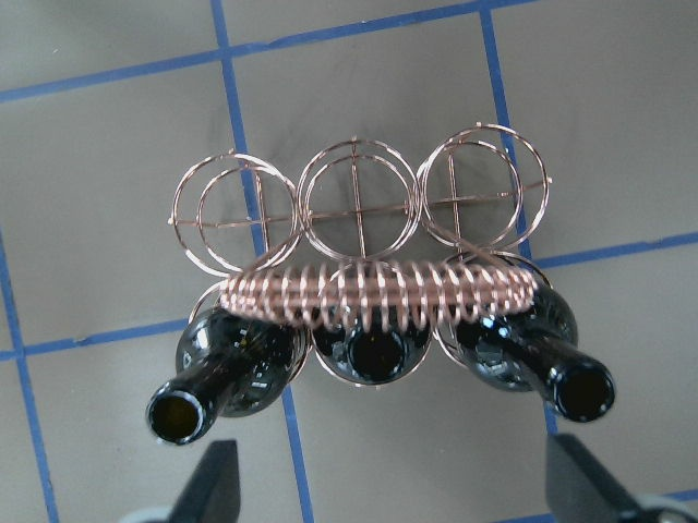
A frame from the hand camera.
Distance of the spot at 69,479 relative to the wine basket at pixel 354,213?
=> around 37.5 cm
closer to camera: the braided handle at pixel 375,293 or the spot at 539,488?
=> the braided handle at pixel 375,293
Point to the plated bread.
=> no plated bread in this image
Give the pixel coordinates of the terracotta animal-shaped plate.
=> not found
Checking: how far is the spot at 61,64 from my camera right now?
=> around 46.0 cm
